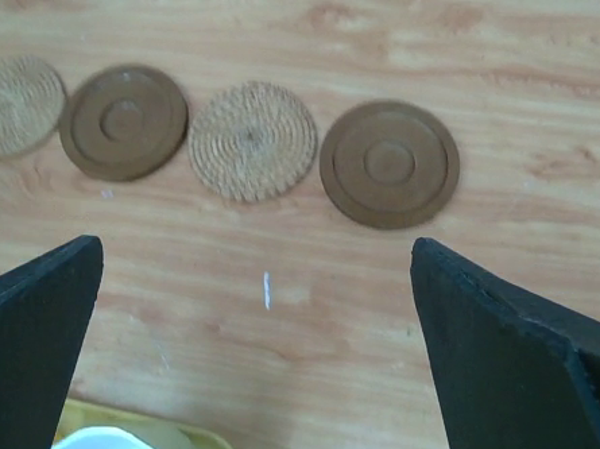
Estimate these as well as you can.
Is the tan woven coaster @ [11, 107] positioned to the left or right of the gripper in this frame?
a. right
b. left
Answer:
b. left
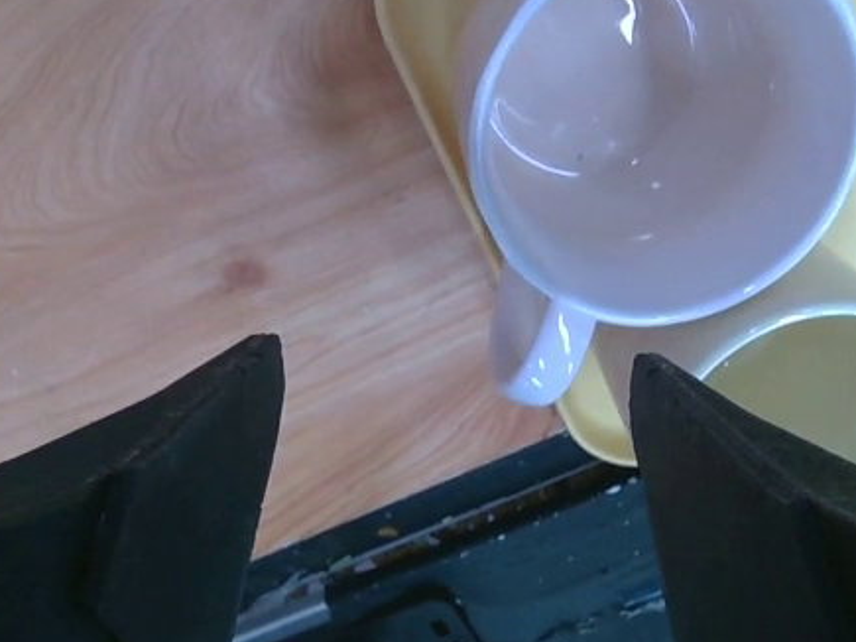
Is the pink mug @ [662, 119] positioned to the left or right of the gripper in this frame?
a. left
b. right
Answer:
b. right
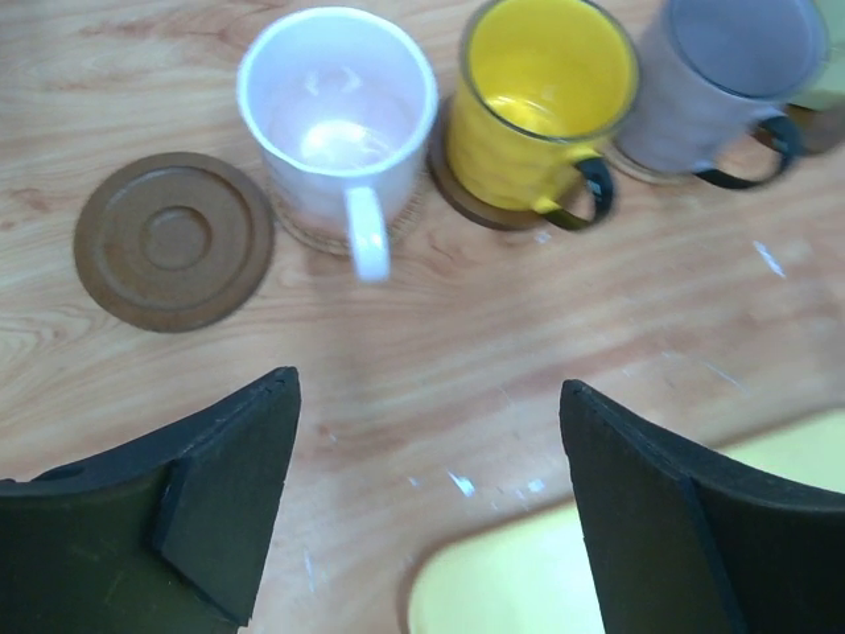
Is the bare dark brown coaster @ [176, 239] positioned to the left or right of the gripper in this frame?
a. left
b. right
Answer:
a. left
